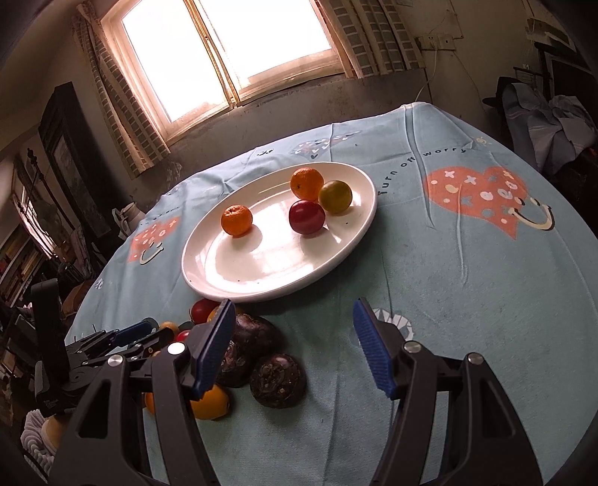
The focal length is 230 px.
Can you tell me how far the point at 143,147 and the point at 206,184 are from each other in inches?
32.21

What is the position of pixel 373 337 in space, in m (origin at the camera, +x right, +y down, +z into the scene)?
(0.032, 0.039, 0.086)

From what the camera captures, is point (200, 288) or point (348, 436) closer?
point (348, 436)

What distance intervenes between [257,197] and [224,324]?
28.9 centimetres

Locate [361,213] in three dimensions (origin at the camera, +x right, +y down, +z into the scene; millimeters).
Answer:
(72, -34, 246)

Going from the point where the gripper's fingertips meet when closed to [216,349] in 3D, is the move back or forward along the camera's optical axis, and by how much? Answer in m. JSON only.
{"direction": "back", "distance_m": 0.043}

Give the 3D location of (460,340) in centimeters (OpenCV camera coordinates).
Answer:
(10.9, 6.3, 11.3)

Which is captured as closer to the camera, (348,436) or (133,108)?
(348,436)

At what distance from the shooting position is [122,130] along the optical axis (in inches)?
32.61

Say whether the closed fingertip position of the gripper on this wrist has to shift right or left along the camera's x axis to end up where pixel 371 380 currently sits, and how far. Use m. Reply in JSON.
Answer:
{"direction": "right", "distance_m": 0.049}

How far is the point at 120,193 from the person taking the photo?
1304 mm

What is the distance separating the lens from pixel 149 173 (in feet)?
3.922

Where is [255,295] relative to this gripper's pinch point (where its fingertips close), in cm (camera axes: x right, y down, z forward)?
(-3.3, 0.4, 4.9)

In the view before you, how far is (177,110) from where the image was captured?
3.368 feet

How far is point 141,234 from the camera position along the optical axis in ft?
1.566

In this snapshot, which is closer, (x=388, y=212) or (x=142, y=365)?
(x=142, y=365)

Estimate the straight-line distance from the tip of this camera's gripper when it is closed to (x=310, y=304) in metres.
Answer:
0.071

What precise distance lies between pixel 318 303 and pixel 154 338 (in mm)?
168

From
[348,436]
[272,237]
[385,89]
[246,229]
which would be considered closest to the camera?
[348,436]

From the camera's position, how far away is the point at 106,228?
127.5cm

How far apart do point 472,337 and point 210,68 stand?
1.246m

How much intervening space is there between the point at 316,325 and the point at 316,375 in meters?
0.043

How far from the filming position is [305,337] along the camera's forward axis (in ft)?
0.572

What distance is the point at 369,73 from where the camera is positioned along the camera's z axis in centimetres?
62.2

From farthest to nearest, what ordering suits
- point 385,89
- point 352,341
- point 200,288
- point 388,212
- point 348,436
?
point 385,89 > point 388,212 > point 200,288 > point 352,341 > point 348,436

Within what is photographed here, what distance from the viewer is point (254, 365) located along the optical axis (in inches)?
6.18

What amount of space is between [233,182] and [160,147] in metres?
0.893
